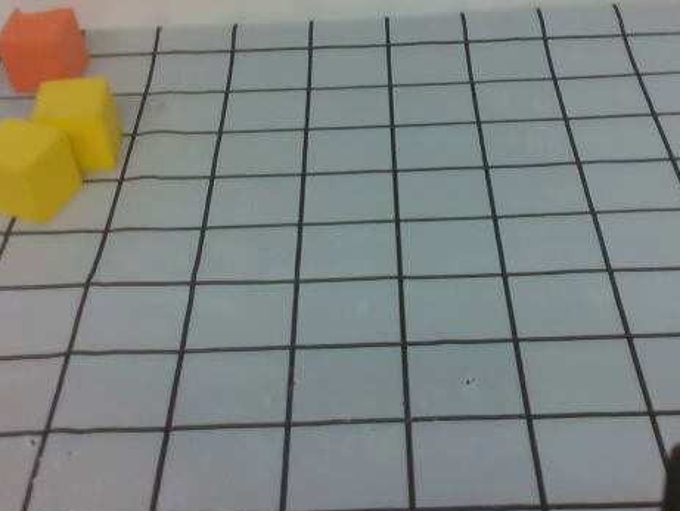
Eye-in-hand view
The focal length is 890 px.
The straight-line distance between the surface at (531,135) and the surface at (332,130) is 117 mm.
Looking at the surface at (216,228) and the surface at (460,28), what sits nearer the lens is the surface at (216,228).
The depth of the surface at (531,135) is 521 mm.
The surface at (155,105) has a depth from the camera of 553 mm.
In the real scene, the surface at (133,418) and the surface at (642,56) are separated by 390 mm, point to point.
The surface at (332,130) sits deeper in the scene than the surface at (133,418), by 138 mm.
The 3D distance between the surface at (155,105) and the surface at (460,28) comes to 209 mm.
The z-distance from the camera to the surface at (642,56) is 573 mm.
